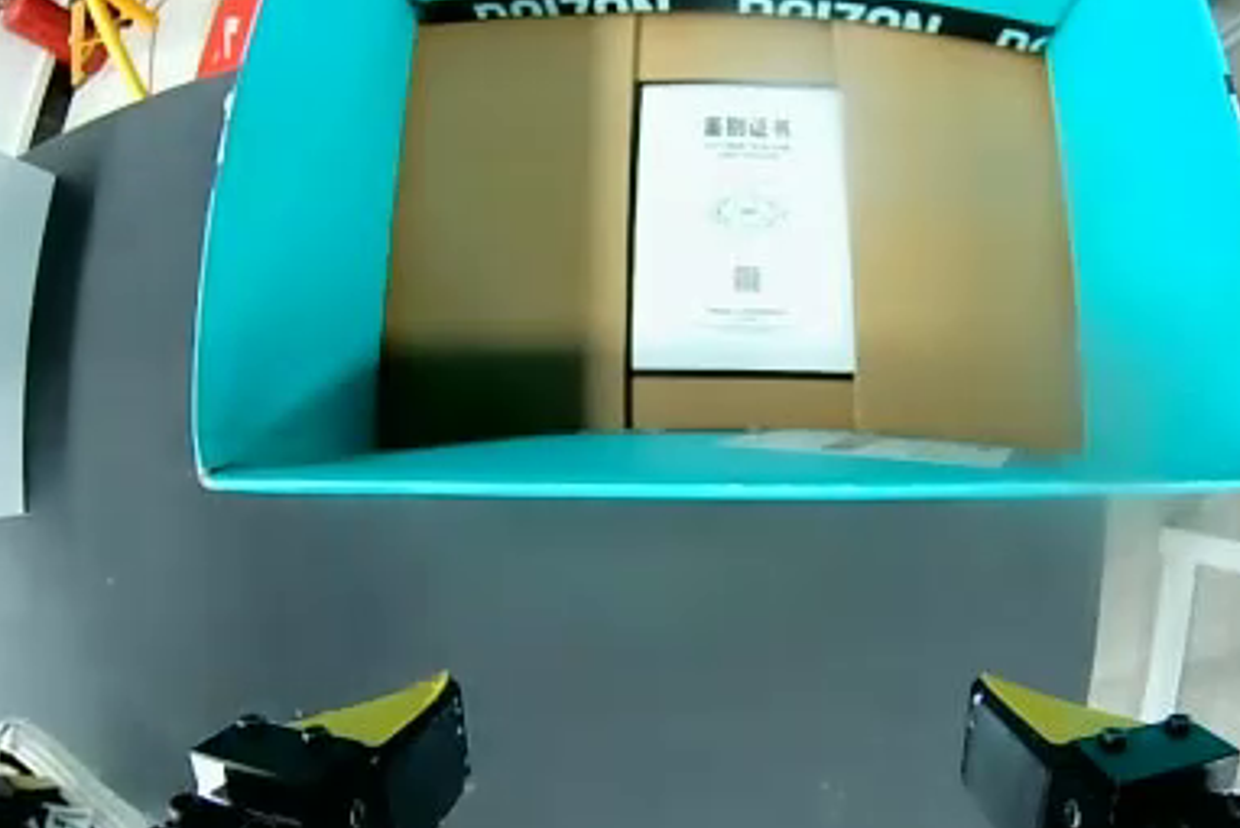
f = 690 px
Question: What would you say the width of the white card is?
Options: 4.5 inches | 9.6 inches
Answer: 4.5 inches

